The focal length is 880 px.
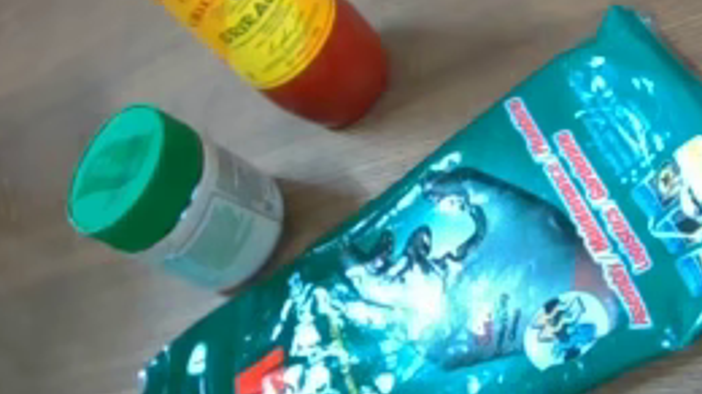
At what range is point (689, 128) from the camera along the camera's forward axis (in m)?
0.30

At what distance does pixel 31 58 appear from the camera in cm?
72.4

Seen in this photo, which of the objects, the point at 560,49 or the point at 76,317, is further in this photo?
the point at 76,317

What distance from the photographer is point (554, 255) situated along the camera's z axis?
1.047ft

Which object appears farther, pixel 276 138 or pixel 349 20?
pixel 276 138

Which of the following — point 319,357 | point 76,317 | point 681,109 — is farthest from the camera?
point 76,317

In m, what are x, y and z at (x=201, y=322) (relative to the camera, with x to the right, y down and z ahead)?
(-0.071, 0.060, 0.429)

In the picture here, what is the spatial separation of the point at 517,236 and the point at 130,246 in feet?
0.57

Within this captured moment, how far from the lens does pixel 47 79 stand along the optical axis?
68.9 cm

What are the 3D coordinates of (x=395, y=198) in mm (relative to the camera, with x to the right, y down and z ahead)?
(20, 1, 382)

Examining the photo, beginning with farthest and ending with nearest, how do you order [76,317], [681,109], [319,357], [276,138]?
[76,317] > [276,138] > [319,357] > [681,109]

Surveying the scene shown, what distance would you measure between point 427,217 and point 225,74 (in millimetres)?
218

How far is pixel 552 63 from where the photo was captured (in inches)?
14.03

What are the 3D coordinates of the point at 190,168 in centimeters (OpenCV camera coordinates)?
(-7.0, -1.3, 39.1)

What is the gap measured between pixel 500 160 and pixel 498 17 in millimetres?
92

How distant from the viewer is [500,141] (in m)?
0.35

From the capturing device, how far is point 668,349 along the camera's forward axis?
282 millimetres

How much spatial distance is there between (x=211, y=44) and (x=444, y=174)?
12.0 centimetres

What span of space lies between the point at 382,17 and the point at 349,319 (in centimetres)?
17.6

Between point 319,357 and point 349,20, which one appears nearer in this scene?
point 319,357

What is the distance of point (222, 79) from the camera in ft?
1.76

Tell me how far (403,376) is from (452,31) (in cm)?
17.6

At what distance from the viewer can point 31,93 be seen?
697 mm
